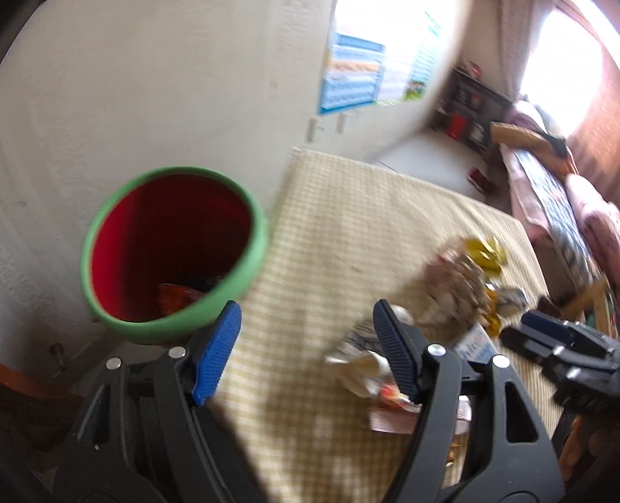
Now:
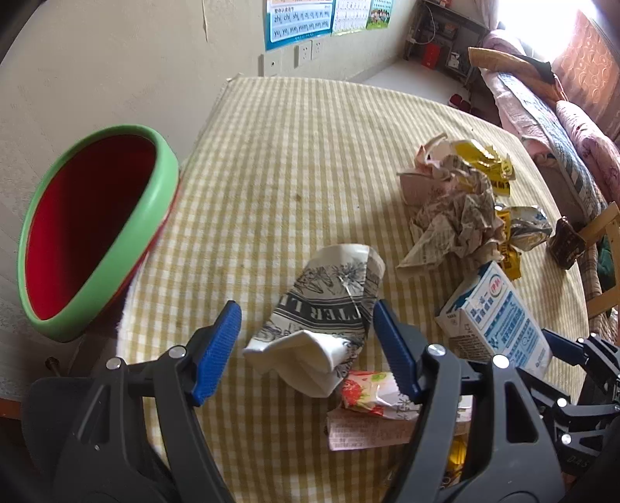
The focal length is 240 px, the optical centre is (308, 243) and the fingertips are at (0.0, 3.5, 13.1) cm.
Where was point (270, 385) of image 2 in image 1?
[332, 390]
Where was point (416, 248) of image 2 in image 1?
[430, 312]
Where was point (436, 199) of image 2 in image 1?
[446, 280]
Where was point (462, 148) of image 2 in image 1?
[471, 244]
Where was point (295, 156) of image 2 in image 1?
[352, 235]
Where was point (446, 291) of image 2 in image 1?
[445, 341]
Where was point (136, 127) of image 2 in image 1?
[226, 178]
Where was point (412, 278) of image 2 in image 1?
[425, 331]
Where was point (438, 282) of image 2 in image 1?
[441, 336]
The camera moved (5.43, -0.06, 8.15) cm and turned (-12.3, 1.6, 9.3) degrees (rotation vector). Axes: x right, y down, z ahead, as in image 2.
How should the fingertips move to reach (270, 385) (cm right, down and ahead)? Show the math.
In image 1: (332, 390)
Lens distortion: too large to triangulate
Depth by eye ≈ 12.3 cm
Right of the camera ≈ -2.3 cm
Down from the camera ≈ 8.5 cm
Offset = (right, down, depth) − fingertips = (-2.3, 8.5, 12.3) − (0.0, 3.5, 13.1) = (-2.3, 5.0, -0.8) cm
Is that point where the fingertips would close? no
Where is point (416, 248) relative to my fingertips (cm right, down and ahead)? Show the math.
In image 1: (430, 312)
Lens distortion: too large to triangulate
Depth by eye ≈ 13.8 cm
Right of the camera ≈ 6.7 cm
Down from the camera ≈ 0.3 cm
Offset = (right, down, depth) − fingertips = (6.7, 0.3, 13.8) − (0.0, 3.5, 13.1) = (6.7, -3.2, 0.7) cm
Is that point where the fingertips would close? no
